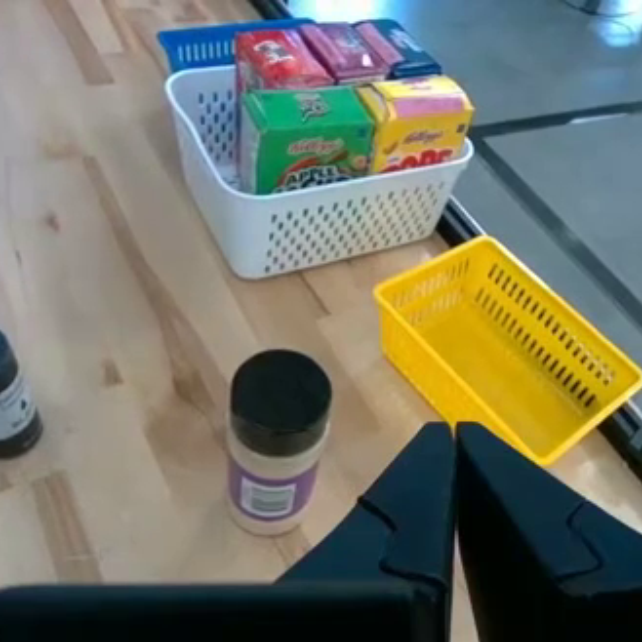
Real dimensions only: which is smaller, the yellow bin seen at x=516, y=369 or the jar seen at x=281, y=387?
the jar
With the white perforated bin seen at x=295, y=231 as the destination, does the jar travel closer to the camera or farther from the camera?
farther
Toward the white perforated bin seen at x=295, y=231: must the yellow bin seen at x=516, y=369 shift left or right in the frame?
left
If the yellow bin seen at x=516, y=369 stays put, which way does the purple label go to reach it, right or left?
right
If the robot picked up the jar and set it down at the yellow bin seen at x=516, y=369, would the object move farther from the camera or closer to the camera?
farther
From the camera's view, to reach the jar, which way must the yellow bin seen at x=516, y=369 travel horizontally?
left
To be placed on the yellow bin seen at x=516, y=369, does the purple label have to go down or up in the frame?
up
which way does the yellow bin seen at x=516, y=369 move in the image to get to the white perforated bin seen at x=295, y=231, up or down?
up
